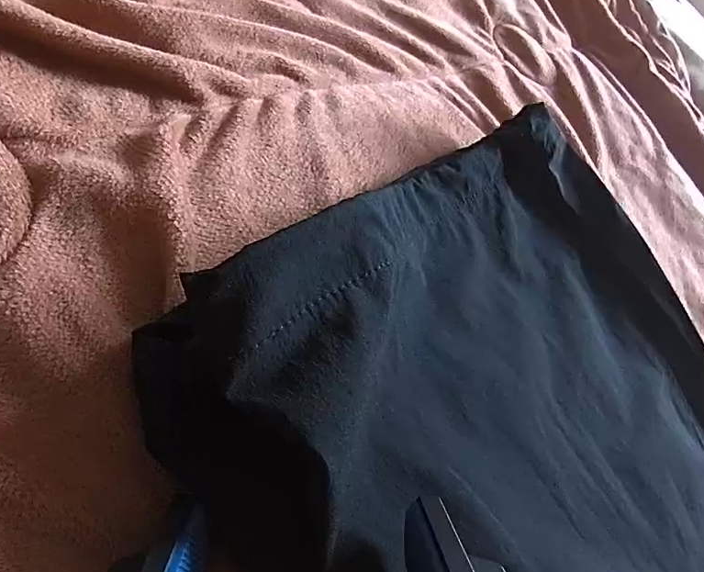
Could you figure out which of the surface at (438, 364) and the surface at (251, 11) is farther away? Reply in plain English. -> I'd go with the surface at (251, 11).
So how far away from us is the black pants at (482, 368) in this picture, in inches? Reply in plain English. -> It's 6.7 inches away.
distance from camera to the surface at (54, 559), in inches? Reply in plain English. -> Around 3.4 inches.
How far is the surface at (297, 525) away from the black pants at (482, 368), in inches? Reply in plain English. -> Just about 3.3 inches.
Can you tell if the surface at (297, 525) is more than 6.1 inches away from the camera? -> nope
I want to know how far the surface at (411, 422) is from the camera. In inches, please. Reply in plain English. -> It's 5.7 inches away.
